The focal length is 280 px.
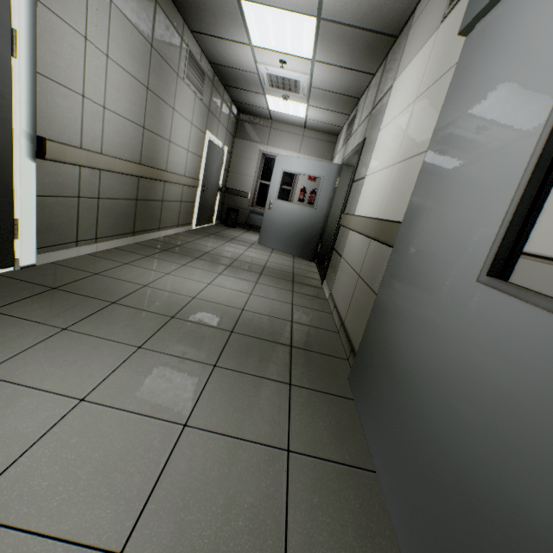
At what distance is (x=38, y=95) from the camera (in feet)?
7.46

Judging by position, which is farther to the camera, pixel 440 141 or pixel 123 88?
pixel 123 88

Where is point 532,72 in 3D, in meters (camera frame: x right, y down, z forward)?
(0.85, -0.68, 0.92)

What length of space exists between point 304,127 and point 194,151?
3908 millimetres

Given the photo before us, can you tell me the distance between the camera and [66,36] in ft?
7.83

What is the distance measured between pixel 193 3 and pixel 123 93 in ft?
5.50

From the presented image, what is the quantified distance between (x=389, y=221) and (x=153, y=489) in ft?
6.55

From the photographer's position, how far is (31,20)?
2064mm

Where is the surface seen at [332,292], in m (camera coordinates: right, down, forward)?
(0.73, 0.21, 3.60)

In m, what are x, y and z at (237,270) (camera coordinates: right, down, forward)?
(-0.58, -0.08, 4.05)

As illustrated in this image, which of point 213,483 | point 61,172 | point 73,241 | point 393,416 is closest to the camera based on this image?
point 213,483

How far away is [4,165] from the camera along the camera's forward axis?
2.13 meters

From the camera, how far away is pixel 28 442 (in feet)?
3.49

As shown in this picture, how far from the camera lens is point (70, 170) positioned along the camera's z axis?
9.07ft

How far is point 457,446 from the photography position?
85cm

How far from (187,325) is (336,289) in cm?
188

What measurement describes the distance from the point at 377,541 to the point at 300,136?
8.89 meters

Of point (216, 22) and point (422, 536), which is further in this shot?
point (216, 22)

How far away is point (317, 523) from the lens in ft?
3.37

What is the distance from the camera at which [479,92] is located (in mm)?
1203

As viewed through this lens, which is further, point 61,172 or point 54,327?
point 61,172

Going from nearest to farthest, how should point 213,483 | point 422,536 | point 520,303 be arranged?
point 520,303 < point 422,536 < point 213,483

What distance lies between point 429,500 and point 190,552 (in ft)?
2.57
